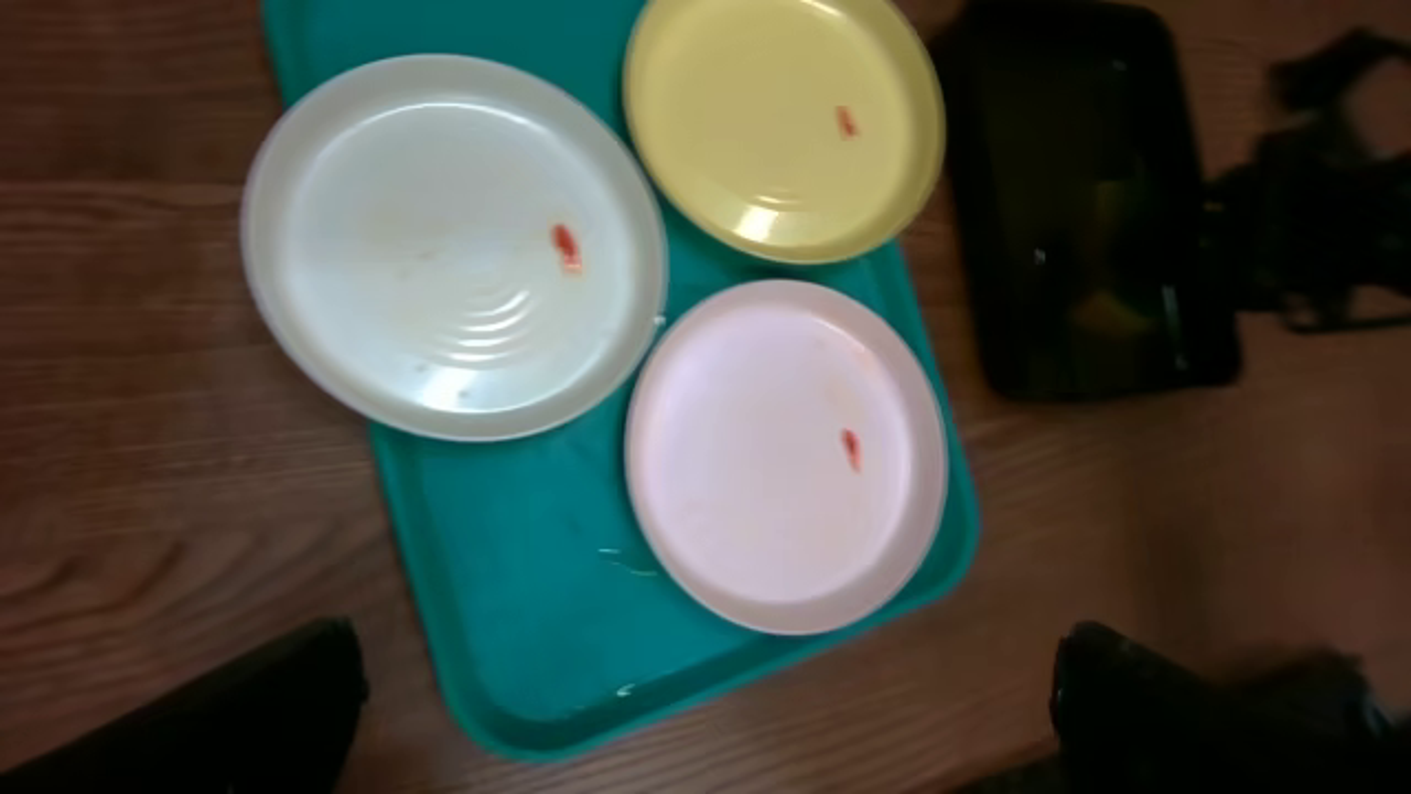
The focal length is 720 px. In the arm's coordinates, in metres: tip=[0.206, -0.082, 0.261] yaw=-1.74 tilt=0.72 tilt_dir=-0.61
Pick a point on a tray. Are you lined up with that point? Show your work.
Tray: at (530, 618)
Spot straight below the gripper: (508, 561)
Offset right in the picture ~ 0.012 m
Offset up in the picture ~ -0.027 m
Picture right, in the arm's axes = (cos(yaw), sin(yaw)) = (cos(-1.74), sin(-1.74)) = (-0.168, -0.986)
Picture up, in the arm's axes = (-sin(yaw), cos(yaw)) = (0.986, -0.168)
Move = offset right * picture right + offset up * picture up = 0.012 * (-0.168, -0.986) + (-0.027) * (0.986, -0.168) = (-0.029, -0.007) m
Target = tip + move = (0.206, -0.082) + (-0.029, -0.007) = (0.177, -0.089) m
Distance to move = sqrt((-0.029)**2 + (-0.007)**2) = 0.030 m
Lined up (within 0.02 m)? 0.030 >= 0.02, so no
